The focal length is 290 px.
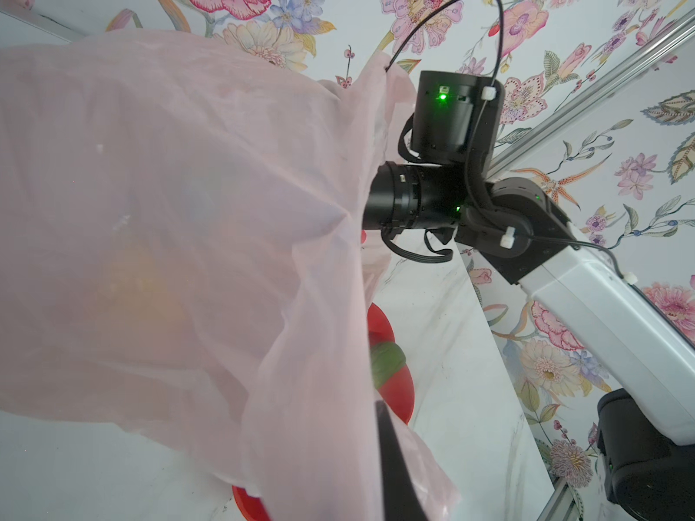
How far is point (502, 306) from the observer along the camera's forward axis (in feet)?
2.59

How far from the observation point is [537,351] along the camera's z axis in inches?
28.02

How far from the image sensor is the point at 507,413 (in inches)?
24.18

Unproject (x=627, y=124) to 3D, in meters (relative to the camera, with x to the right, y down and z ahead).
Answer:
(0.650, -0.295, 0.614)

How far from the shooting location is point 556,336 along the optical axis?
68.4 cm

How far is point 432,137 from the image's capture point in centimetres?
22.4

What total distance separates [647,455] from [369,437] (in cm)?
30.8

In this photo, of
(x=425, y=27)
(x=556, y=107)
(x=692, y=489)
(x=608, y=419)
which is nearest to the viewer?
(x=692, y=489)

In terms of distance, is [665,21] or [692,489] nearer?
[692,489]

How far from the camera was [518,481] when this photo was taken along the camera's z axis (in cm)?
53.7

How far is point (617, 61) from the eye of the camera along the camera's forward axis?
60.5 centimetres

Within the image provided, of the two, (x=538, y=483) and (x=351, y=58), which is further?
(x=538, y=483)

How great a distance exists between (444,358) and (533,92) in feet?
2.00

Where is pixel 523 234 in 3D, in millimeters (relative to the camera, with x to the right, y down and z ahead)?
(132, -18, 208)

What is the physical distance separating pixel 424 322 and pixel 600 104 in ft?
2.20

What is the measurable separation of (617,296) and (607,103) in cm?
72.3

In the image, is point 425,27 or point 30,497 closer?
point 30,497

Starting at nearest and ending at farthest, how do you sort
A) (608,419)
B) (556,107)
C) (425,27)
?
(608,419)
(425,27)
(556,107)

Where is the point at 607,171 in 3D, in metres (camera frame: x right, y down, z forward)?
(0.618, -0.197, 0.635)

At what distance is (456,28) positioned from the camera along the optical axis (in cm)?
49.7

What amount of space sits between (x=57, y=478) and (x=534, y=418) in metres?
0.86

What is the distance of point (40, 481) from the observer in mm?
218

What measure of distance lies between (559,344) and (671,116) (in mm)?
525
